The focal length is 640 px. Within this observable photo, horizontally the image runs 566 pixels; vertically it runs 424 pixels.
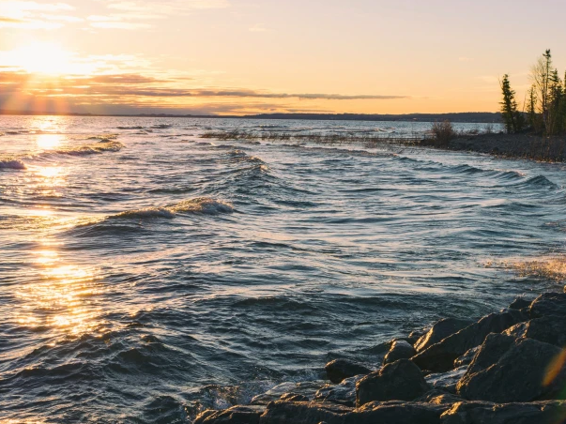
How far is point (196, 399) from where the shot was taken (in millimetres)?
7161

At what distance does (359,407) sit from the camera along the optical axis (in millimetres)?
5338

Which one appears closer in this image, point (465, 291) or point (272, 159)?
point (465, 291)

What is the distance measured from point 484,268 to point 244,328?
615 cm

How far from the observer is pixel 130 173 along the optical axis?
37902 millimetres

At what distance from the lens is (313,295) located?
11.2 meters

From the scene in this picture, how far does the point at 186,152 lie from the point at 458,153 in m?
26.2

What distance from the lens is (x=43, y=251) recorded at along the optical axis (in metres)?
14.7

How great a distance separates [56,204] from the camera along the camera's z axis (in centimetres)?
2404

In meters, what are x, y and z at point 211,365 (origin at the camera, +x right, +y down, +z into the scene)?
(-0.91, 1.96, 8.17)

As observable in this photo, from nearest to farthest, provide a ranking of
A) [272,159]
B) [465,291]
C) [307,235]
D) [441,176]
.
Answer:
1. [465,291]
2. [307,235]
3. [441,176]
4. [272,159]

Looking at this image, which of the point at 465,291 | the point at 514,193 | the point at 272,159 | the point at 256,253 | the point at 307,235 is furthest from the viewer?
the point at 272,159

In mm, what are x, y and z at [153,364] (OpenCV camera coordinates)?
(-1646, 1940, 8140)

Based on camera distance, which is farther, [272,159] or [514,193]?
[272,159]

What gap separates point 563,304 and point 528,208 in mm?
16157

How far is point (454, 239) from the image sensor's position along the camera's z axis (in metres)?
16.9

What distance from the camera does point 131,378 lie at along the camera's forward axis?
774 centimetres

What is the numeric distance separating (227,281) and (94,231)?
6944 mm

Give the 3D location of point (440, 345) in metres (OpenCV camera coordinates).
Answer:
(1.90, 1.62, 7.67)

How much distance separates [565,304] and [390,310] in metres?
3.08

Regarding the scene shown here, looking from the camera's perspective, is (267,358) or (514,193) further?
(514,193)

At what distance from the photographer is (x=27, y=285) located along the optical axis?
11.7 m

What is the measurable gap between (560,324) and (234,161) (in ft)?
132
